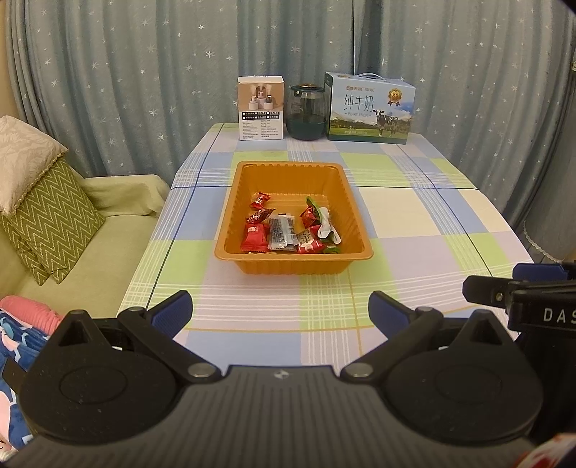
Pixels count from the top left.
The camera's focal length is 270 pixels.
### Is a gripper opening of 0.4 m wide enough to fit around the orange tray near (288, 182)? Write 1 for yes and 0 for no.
1

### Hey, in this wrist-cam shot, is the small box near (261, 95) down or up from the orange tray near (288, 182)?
up

